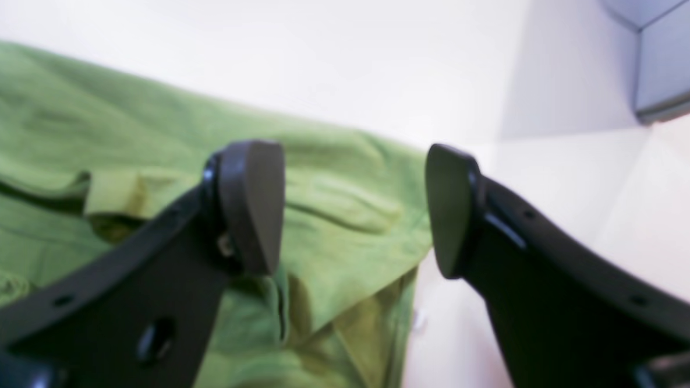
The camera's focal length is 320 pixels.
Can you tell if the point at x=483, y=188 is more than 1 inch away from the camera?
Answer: yes
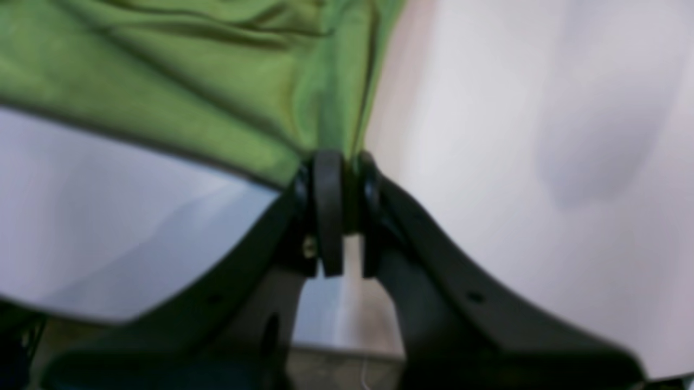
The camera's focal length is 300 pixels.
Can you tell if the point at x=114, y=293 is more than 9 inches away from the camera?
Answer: no
